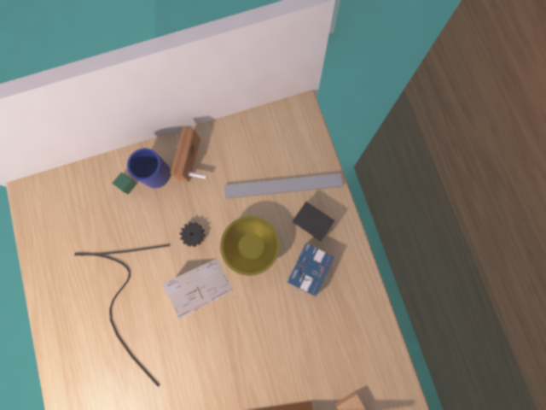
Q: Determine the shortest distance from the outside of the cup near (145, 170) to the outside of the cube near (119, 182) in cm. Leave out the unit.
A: 1
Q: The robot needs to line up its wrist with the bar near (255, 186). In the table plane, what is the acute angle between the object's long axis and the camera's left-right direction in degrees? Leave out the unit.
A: 6
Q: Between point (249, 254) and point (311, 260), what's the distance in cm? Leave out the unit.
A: 10
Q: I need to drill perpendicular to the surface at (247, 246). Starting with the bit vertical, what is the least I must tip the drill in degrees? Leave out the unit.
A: 0
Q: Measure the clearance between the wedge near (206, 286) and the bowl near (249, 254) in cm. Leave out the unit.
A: 3
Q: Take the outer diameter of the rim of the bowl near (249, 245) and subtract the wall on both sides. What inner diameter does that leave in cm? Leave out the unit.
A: 9
